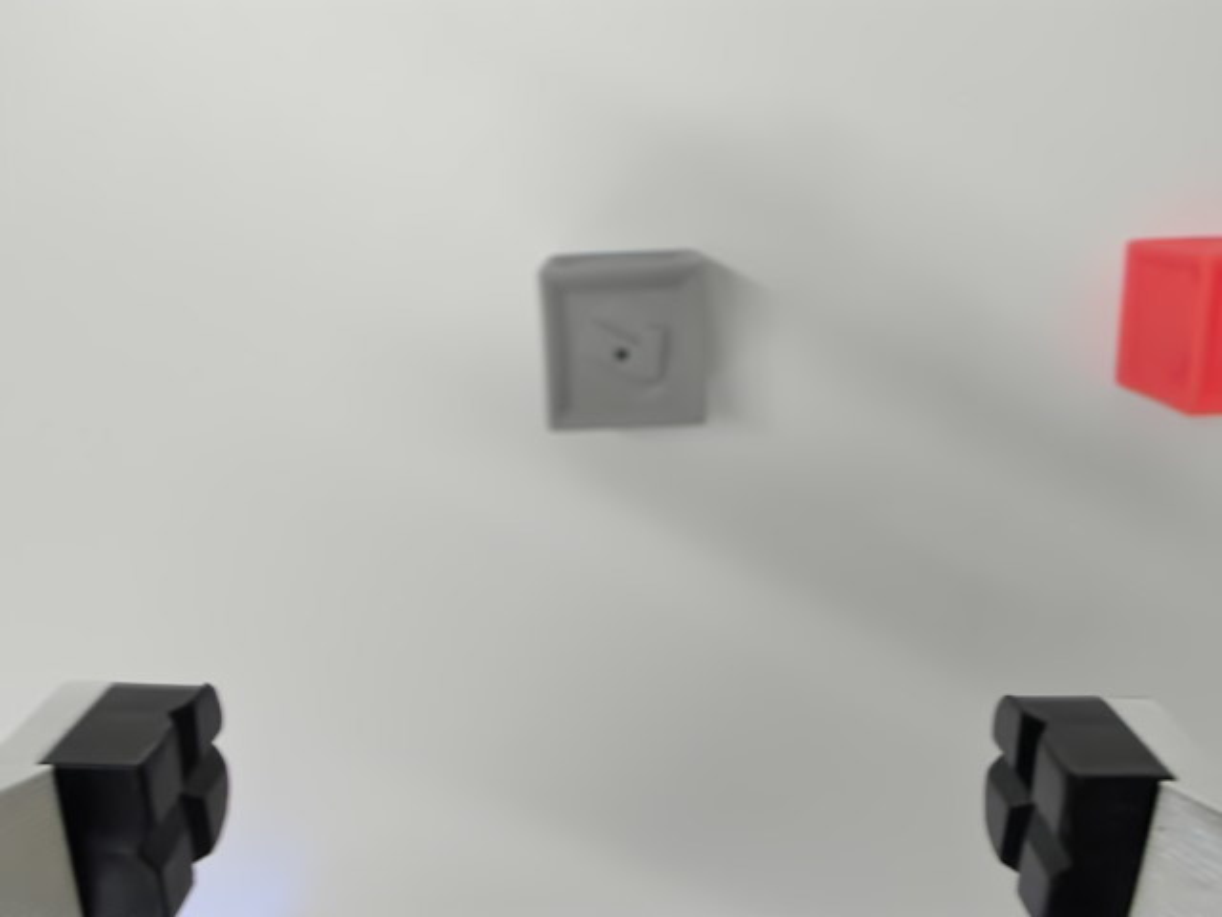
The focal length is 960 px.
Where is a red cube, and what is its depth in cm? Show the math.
Location: (1173, 285)
Edges: (1170, 239), (1170, 404)
Size in pixels = 404 − 239 = 165 px
True size ≈ 5.7 cm
Depth = focal length × true size / size in pixels = 960 × 5.7 / 165 = 33.2 cm
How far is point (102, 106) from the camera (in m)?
0.347
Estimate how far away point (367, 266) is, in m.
0.363
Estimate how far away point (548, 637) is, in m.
0.406
